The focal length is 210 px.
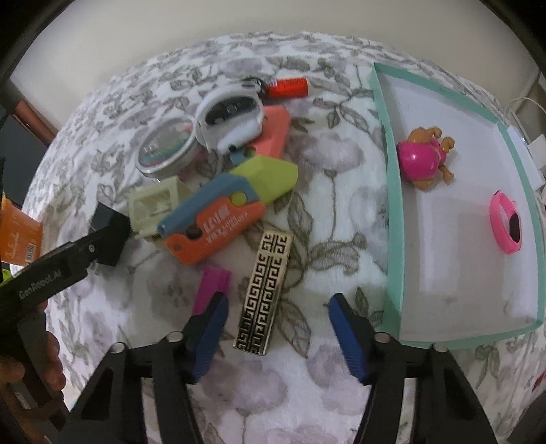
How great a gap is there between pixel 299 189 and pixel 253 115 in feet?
0.23

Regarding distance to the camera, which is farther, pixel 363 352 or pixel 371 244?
pixel 371 244

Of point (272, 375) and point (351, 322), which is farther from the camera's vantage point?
point (272, 375)

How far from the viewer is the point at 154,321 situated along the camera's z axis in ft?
0.46

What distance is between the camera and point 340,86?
192mm

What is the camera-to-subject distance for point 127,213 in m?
0.17

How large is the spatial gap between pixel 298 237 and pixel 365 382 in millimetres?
105

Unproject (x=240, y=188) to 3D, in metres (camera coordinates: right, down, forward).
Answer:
(-0.023, -0.034, 0.131)

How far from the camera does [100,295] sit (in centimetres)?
15.2

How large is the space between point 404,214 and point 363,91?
6.48 inches

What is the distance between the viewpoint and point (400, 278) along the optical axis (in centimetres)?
10.6

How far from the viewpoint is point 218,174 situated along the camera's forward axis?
0.560 ft

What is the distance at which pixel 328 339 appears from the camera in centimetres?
12.6

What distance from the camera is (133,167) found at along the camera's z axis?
191mm

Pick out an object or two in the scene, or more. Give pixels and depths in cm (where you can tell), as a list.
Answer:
- gold-and-black patterned bar [264,290]: 12.5 cm
- orange-and-blue toy cutter [225,218]: 13.4 cm
- white wristband [232,118]: 13.8 cm
- magenta lighter [211,285]: 13.5 cm
- pink band [504,221]
- teal-rimmed tray [394,212]: 12.9 cm

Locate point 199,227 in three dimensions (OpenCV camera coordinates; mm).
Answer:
(-50, -8, 129)

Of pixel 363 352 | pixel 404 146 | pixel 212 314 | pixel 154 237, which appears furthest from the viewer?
pixel 154 237

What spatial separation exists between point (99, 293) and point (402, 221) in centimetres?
26.9
